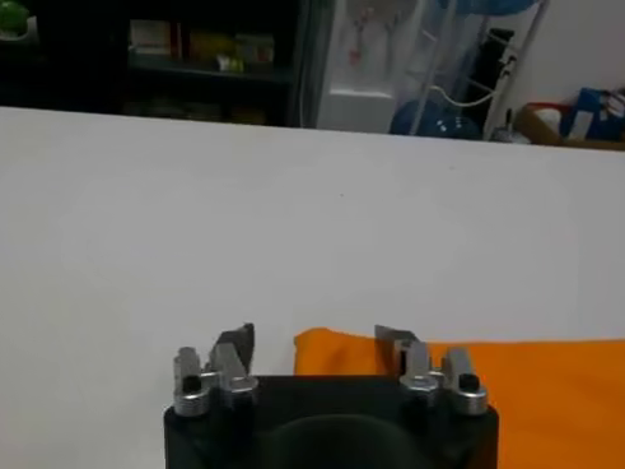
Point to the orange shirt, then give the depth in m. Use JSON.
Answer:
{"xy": [331, 349], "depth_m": 0.216}

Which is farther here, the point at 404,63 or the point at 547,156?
the point at 404,63

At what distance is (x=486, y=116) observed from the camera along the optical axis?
5.743 feet

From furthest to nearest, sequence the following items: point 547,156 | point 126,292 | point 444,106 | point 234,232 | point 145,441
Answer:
1. point 444,106
2. point 547,156
3. point 234,232
4. point 126,292
5. point 145,441

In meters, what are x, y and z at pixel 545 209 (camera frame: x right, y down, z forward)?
(0.196, -0.021, 0.359)

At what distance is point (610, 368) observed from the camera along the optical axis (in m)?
0.24

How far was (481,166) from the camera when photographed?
40.0 cm

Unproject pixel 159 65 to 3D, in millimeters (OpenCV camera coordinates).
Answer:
(-525, -578, 1413)

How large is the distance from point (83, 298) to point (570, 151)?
0.48 metres

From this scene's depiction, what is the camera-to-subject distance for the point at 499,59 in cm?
167.9

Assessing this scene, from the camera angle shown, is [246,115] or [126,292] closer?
[126,292]

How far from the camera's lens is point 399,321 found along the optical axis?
241 mm

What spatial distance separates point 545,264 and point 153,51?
4.933 ft

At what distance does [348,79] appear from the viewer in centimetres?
148.1

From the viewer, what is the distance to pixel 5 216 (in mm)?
256

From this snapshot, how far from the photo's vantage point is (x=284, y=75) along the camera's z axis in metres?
1.62

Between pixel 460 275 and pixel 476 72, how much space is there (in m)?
1.81

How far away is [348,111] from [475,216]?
1288 mm
